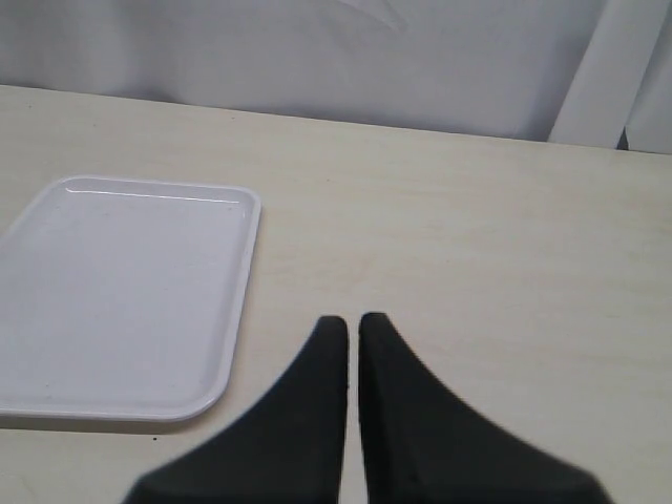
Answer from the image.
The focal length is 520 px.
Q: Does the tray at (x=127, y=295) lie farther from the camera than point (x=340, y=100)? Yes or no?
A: no
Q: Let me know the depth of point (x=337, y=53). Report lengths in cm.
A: Measured from the camera, point (x=337, y=53) is 64.1 centimetres away.
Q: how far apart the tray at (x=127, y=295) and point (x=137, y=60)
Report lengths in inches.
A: The straight-line distance between the tray at (x=127, y=295) and point (x=137, y=60) is 15.4 inches.
